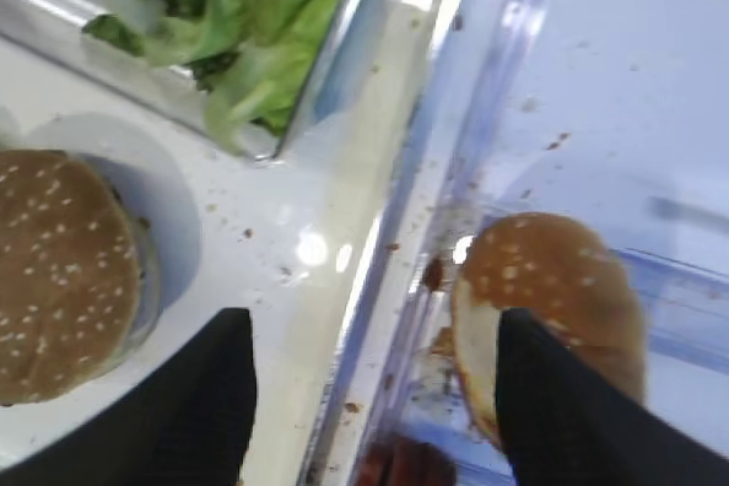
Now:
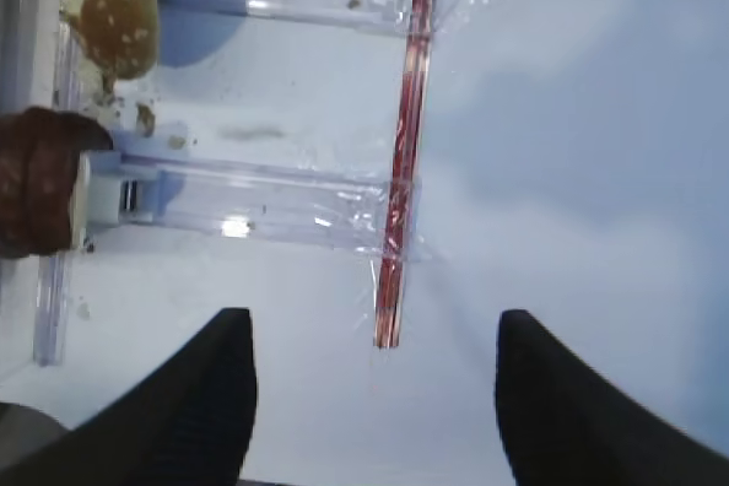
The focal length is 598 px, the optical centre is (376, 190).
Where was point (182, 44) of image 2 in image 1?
hidden
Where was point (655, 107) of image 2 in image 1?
out of view
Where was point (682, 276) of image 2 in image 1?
out of view
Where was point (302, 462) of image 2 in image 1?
out of view
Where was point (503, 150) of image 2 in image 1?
out of view
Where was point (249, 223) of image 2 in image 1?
out of view
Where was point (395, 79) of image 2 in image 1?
out of view
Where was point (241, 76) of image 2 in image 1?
hidden
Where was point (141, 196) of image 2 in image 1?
out of view
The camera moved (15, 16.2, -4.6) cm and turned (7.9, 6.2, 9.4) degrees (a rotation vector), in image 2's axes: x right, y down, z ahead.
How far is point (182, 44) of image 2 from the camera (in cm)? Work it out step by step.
Match in image 1: hidden, so can't triangulate
Depth ≈ 28.8 cm
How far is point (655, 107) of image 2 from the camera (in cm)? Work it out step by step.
Match in image 1: out of view, so can't triangulate
Depth ≈ 28.1 cm
